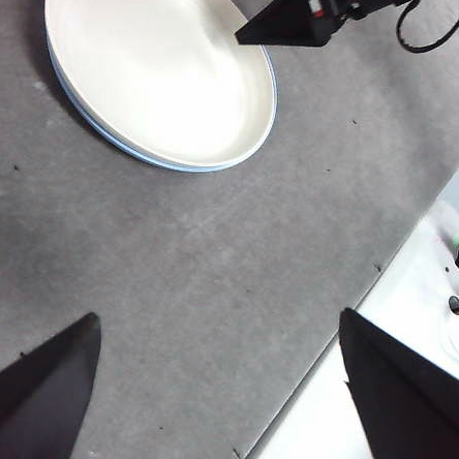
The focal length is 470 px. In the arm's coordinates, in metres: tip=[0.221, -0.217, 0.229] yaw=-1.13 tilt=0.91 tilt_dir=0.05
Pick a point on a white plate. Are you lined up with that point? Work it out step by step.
White plate: at (148, 56)
Going straight down, the gripper lands at: (80, 394)
Offset right in the image ≈ 0.020 m
Offset up in the image ≈ 0.267 m
Image right, in the arm's axes = (cos(yaw), sin(yaw)) = (cos(-1.13), sin(-1.13)) = (0.427, -0.904)
Image up, in the arm's axes = (-sin(yaw), cos(yaw)) = (0.904, 0.427)
Move = offset right × image right + offset up × image up = 0.020 × (0.427, -0.904) + 0.267 × (0.904, 0.427) = (0.250, 0.096) m
Target = tip + move = (0.221, -0.217) + (0.250, 0.096) = (0.471, -0.121) m
Length of the move = √(0.250² + 0.096²) = 0.268 m
Lined up (within 0.02 m)? 0.268 ≥ 0.02, so no
